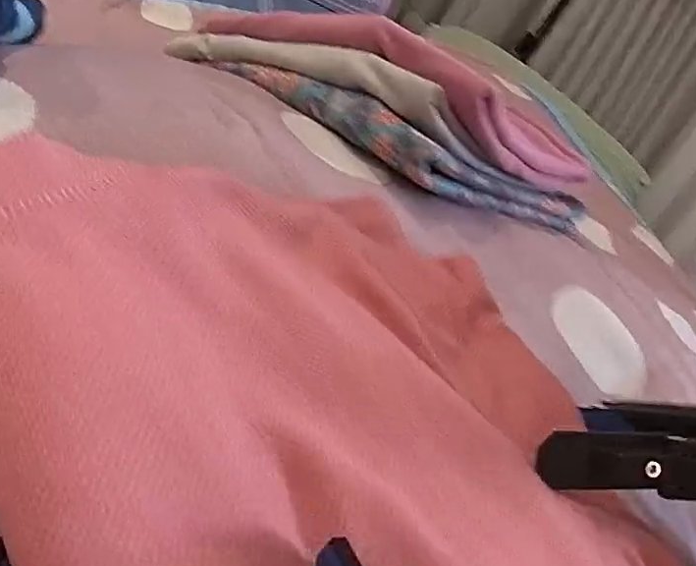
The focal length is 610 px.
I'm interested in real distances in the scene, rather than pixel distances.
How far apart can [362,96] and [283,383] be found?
0.249m

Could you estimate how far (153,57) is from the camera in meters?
0.335

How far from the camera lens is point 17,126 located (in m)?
0.203

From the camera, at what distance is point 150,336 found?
121mm

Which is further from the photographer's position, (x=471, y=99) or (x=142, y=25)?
(x=142, y=25)

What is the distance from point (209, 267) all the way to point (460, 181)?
0.228 meters

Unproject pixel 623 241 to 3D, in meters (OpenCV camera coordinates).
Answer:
(0.331, -0.062, 0.666)

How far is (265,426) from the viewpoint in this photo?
0.409ft

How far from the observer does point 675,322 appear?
0.479 m

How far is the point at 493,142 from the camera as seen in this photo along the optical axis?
344 millimetres

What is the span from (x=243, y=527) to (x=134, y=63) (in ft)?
0.944

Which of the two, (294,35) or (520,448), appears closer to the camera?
(520,448)

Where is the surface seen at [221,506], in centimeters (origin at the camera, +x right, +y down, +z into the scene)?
(-2.2, 4.0, 10.1)

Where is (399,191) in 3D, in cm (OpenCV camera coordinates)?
(2.9, -5.0, 32.9)

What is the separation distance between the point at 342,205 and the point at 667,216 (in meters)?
1.120

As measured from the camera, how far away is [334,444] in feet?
0.433

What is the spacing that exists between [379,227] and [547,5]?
1267mm

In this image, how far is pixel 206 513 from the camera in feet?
0.323

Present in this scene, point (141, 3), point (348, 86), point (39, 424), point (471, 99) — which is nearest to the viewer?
point (39, 424)

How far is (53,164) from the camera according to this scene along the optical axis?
146 mm

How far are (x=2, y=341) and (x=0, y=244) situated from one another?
0.029 meters

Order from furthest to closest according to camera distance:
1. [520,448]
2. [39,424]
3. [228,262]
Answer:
[520,448] → [228,262] → [39,424]
